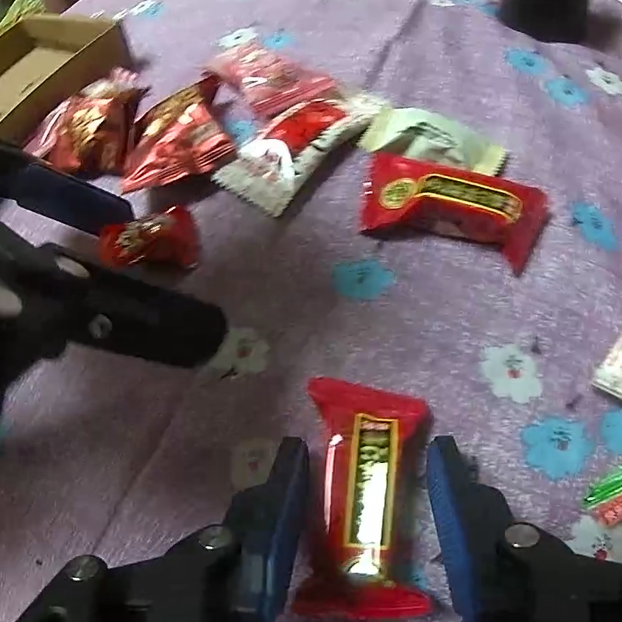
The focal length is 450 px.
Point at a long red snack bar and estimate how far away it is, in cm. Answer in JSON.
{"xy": [430, 196], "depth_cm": 14.6}
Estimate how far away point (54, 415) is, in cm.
13.7
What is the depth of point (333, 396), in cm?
12.8
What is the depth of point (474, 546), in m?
0.08
